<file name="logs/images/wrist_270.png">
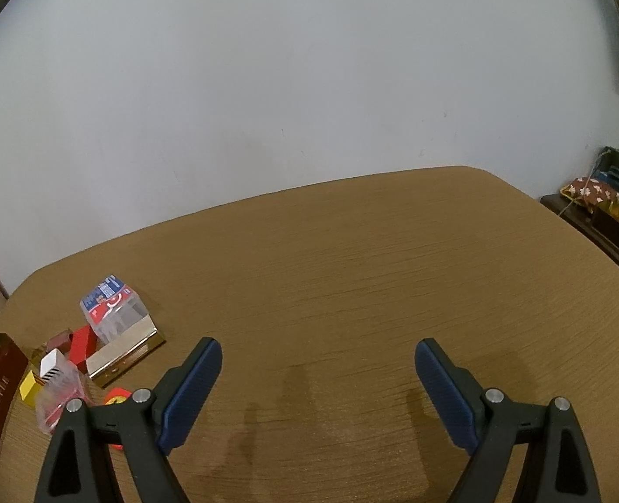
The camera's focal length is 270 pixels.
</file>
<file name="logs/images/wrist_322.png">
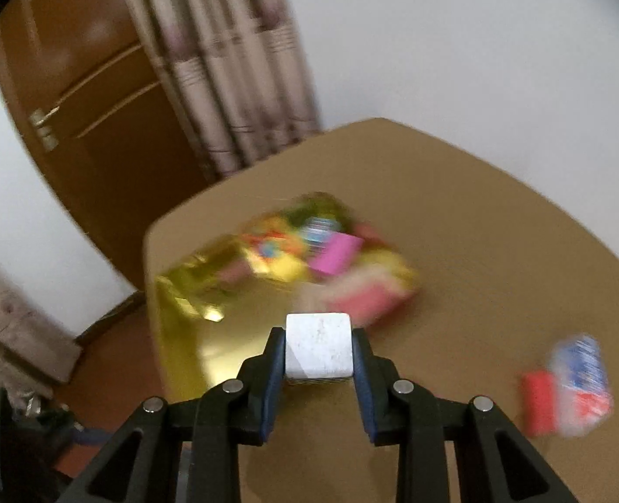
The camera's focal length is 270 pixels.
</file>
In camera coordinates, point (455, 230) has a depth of 26.8 cm.
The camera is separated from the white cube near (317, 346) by 11.0 cm.
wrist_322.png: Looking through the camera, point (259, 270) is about 29.3 cm away.
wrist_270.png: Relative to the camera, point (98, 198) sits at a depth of 44.8 cm.
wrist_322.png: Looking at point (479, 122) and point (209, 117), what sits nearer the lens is point (479, 122).
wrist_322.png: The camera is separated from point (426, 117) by 50.2 cm.
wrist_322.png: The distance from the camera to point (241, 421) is 6.6 cm.
